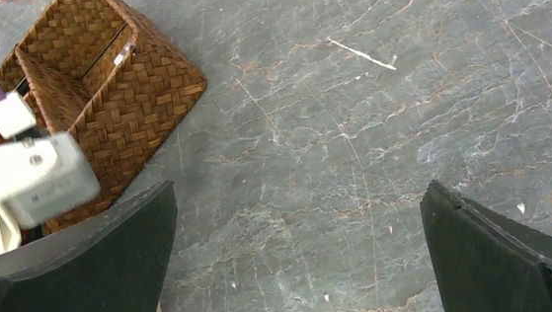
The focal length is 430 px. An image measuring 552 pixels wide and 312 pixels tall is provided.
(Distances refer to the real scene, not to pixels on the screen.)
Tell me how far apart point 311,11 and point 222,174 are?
0.505ft

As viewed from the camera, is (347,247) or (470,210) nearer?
(470,210)

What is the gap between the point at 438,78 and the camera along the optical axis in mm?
270

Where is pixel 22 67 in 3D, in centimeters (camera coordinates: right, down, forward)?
(-27.1, -9.5, 46.9)

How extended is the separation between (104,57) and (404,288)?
0.428 meters

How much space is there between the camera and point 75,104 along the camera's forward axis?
0.436m

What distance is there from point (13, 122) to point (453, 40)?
27.0 cm

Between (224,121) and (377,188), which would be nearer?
(377,188)

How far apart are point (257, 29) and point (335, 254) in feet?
0.709

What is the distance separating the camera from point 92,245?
9.3 centimetres

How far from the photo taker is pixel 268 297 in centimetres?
28.4

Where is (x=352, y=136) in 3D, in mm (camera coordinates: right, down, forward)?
(53, -13, 290)

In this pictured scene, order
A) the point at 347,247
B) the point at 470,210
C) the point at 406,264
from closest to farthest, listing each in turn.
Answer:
the point at 470,210 → the point at 406,264 → the point at 347,247

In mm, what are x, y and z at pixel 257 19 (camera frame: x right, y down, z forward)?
(-16, -125, 387)

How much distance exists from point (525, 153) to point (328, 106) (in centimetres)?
13.5

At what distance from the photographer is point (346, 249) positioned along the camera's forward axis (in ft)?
0.872

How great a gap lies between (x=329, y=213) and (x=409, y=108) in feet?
0.285

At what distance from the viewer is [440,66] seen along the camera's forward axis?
27.1cm

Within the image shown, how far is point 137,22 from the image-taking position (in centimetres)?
37.9

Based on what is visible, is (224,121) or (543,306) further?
(224,121)

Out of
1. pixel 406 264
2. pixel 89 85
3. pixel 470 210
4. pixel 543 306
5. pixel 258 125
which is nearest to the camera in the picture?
pixel 543 306

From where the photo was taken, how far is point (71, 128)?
342 millimetres

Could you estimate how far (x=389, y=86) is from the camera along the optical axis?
0.287 m
